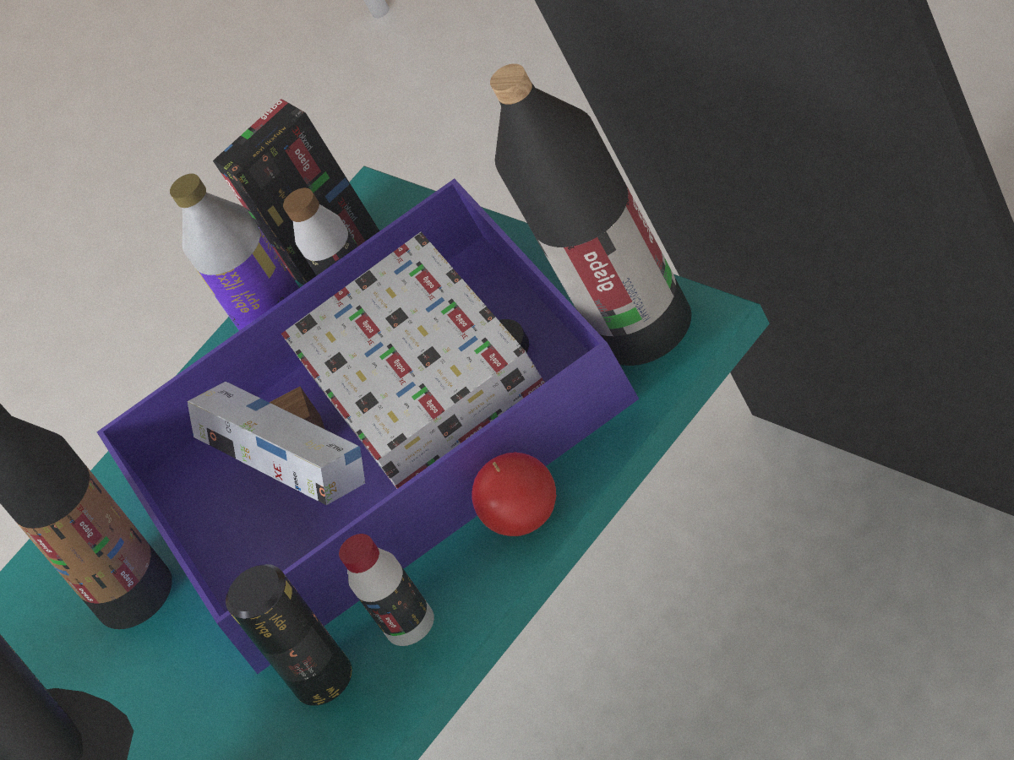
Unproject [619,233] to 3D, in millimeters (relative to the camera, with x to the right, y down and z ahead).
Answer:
(94, -122, 2280)

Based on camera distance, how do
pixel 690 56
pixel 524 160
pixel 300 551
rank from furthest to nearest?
pixel 690 56 → pixel 300 551 → pixel 524 160

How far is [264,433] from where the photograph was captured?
7.771 feet

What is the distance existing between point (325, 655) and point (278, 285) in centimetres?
43.0

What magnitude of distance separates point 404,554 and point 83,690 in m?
0.32

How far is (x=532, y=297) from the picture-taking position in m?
2.48

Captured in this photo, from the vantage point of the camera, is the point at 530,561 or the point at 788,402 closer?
the point at 530,561

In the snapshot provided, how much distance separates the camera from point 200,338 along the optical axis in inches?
149.58

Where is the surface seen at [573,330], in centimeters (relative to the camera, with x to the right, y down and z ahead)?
(5.8, -4.3, 241.1)

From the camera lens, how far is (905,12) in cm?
239.5

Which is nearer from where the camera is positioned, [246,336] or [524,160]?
[524,160]

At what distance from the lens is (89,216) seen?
4086 mm

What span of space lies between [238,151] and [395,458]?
387 millimetres

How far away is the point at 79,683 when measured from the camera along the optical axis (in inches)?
94.40

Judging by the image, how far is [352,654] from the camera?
229.1cm

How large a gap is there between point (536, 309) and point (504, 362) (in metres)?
0.18

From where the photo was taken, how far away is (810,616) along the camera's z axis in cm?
306.1
